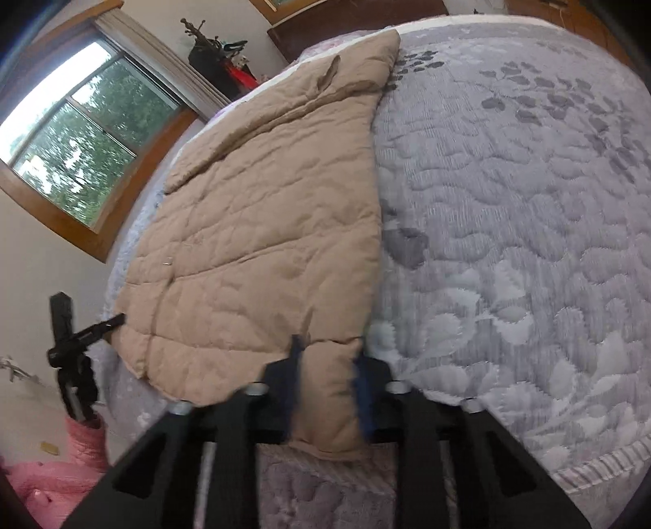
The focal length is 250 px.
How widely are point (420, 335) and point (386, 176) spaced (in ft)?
0.359

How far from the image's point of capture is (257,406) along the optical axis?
7.2 centimetres

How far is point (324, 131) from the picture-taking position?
0.649ft

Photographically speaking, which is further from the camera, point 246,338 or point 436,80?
point 436,80

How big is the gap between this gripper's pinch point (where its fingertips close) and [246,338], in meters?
0.051

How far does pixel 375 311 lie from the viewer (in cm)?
12.8

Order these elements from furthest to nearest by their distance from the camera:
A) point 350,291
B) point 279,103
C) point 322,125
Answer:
1. point 279,103
2. point 322,125
3. point 350,291

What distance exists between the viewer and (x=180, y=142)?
1548 millimetres

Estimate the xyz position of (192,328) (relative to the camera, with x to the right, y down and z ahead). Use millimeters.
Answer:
(-108, 42, 180)

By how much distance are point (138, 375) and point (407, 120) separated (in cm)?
38.2

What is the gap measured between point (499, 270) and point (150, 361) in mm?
303

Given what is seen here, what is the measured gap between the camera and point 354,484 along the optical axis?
0.093 metres

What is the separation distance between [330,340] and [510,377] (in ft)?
0.275

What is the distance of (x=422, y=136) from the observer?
15.9 cm

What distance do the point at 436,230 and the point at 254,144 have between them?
0.829 feet

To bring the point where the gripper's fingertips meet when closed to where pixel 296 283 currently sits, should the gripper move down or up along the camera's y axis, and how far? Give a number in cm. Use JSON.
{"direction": "up", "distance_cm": 3.3}

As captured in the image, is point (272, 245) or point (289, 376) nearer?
point (289, 376)

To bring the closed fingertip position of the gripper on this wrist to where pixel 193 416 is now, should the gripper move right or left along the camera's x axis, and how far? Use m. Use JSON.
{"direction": "left", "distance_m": 0.044}

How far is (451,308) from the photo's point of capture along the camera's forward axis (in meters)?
0.107

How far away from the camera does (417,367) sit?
105mm

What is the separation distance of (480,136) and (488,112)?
0.038 meters

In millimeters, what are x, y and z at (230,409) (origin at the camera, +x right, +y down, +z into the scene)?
(-30, 41, 66)

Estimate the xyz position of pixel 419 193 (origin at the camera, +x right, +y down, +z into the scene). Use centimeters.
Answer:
(5.8, -5.2, 14.1)

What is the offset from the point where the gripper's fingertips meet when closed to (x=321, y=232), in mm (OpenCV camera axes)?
(-3, -62, 13)

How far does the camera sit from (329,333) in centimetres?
11.0

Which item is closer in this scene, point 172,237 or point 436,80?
point 436,80

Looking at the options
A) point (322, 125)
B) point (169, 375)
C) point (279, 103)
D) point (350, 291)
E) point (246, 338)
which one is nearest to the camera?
point (350, 291)
